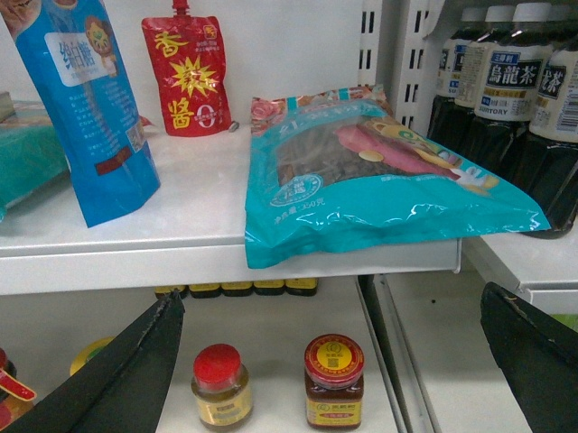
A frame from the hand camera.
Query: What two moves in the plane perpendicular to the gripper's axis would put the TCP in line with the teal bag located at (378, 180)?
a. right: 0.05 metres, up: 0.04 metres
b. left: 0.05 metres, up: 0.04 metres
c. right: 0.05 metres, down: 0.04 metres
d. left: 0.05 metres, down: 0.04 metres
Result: c. right: 0.05 metres, down: 0.04 metres
